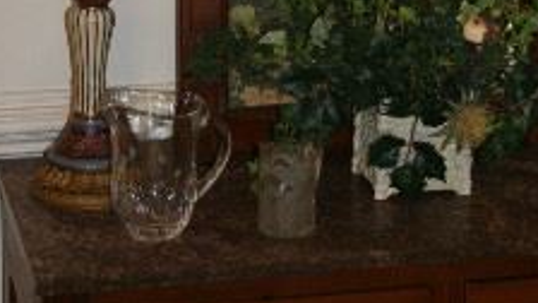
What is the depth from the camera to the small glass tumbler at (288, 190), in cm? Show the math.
Opposite edges: (291, 141), (282, 240)
Real size across the line of sight ≈ 12.9 cm
Size in pixels = sqrt((291 - 282)^2 + (240 - 141)^2) = 99 px
Focal length ≈ 1700 px
Depth = focal length * real size / size in pixels = 1700 * 12.9 / 99 = 221.5 cm
